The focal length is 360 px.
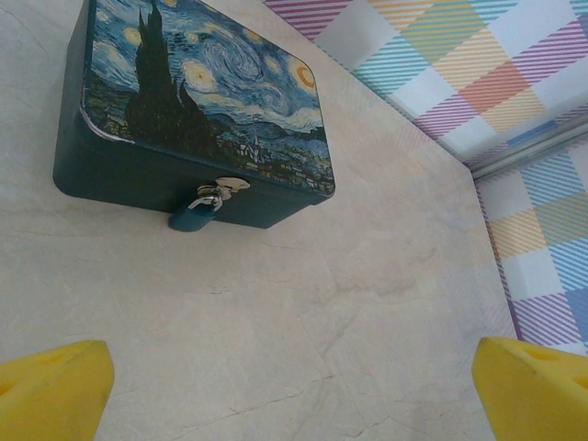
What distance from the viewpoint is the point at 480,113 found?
0.666 meters

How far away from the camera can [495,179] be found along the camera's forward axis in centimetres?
79.6

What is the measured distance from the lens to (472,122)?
2.259 ft

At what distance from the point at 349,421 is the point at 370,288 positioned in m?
0.133

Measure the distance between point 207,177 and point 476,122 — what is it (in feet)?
2.135

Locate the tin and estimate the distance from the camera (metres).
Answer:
(201, 101), 0.210 metres

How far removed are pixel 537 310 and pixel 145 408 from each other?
725mm

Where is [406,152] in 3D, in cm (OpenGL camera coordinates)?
(18.8, 11.0, -57.6)

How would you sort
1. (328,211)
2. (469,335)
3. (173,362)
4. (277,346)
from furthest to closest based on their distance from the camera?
(469,335) > (328,211) > (277,346) > (173,362)

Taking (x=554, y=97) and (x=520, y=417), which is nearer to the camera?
(x=520, y=417)

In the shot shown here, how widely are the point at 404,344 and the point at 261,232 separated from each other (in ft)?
0.689

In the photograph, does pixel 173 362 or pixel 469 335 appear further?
pixel 469 335

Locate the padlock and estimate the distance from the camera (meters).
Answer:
[193,213], 0.239 meters

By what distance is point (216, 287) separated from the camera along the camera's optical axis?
260 millimetres

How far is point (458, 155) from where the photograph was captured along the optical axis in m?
0.780

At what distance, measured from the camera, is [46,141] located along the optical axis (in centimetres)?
21.7

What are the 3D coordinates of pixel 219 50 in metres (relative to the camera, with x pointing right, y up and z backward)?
(-0.046, 0.113, -0.237)

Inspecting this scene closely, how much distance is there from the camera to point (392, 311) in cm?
39.6

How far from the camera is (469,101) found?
63.8 centimetres
